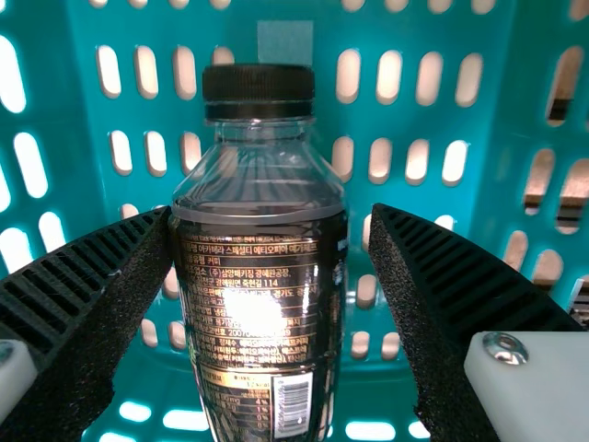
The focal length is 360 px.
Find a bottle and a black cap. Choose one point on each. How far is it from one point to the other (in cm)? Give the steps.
Bottle: at (259, 221), depth ≈ 11.3 cm
Black cap: at (237, 91), depth ≈ 11.5 cm
Offset in the image plane ≈ 4.2 cm
Depth offset = 11.5 − 11.3 = 0.2 cm
Total distance = √(offset in the image plane² + depth offset²) = √(4.2² + 0.2²) = 4.2 cm
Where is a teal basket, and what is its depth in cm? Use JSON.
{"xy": [440, 115], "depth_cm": 16.6}
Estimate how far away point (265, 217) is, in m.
0.11
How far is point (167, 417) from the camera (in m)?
0.20
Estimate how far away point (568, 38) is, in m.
0.12
